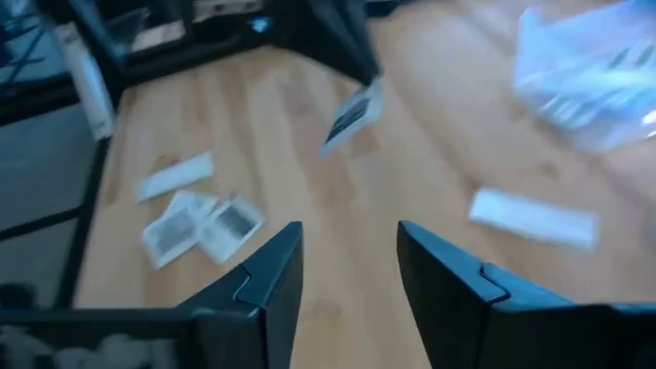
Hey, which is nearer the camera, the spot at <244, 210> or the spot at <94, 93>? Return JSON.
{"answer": "spot at <244, 210>"}
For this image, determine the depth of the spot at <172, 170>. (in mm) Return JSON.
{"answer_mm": 381}
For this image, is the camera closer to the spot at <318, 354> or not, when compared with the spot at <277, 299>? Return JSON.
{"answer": false}
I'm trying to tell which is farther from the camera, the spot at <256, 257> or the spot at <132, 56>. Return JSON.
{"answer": "spot at <132, 56>"}
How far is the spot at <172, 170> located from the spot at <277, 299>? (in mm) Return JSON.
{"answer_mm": 357}
